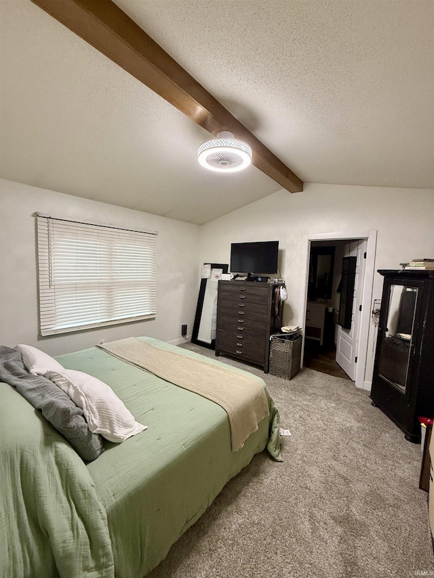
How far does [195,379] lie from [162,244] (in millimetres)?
2777

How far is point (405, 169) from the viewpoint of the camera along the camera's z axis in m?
2.22

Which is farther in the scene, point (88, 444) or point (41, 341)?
point (41, 341)

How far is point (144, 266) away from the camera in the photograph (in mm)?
3877

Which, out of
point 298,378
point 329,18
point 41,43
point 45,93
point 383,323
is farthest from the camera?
point 298,378

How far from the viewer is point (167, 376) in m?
1.94

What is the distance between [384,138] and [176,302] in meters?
3.65

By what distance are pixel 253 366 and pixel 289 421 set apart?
4.19 feet

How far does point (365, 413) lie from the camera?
248cm

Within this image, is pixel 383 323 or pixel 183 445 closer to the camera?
pixel 183 445

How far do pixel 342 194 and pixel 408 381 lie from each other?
2.32 m

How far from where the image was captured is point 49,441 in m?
0.99

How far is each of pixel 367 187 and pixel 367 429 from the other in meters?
2.74

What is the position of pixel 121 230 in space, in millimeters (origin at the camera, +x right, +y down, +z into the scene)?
(-1428, -868, 3502)

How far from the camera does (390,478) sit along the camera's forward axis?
1698 millimetres

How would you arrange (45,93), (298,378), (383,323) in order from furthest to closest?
(298,378) > (383,323) > (45,93)

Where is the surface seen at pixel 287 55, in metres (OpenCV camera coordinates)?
(0.37, -1.23, 1.24)

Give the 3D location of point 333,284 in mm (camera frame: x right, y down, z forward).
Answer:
(2379, -97, 4785)

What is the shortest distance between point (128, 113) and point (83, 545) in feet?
8.27

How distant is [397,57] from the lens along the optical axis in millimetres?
1105

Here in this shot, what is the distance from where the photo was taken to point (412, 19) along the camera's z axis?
95cm

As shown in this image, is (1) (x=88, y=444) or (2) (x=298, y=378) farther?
(2) (x=298, y=378)

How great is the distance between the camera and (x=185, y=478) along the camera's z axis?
1230mm
